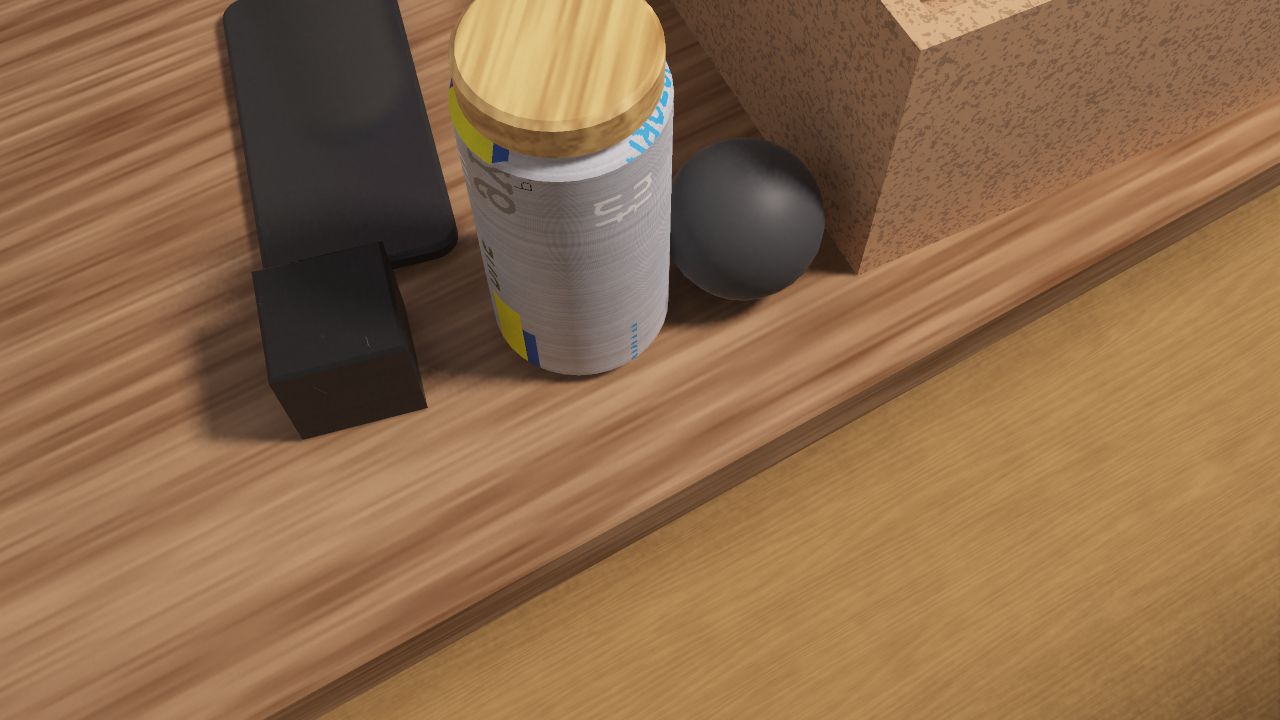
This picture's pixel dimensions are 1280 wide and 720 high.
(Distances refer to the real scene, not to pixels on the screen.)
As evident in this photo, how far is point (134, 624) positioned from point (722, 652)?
0.98m

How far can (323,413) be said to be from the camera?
404 millimetres

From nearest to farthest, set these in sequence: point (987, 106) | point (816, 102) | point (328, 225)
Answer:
point (987, 106)
point (816, 102)
point (328, 225)

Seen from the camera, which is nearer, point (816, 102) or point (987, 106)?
point (987, 106)

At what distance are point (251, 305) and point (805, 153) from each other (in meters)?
0.22

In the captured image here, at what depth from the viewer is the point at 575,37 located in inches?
12.68

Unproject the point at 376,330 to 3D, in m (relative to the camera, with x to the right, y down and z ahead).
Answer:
(-0.086, -0.010, 0.387)

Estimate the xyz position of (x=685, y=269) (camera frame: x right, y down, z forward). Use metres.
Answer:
(0.016, -0.032, 0.419)

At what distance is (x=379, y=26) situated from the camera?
0.50 metres

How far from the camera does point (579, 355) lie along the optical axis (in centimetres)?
40.9

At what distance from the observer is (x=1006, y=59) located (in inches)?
14.51

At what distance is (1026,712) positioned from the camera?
126.8cm

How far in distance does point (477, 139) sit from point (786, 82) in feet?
0.51

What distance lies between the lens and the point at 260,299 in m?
0.39

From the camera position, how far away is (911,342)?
1.425 feet

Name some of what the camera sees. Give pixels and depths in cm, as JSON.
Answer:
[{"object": "cube", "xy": [338, 340], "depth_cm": 38.5}, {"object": "jar", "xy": [568, 172], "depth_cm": 32.3}]

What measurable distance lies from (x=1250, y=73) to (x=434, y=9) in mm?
334
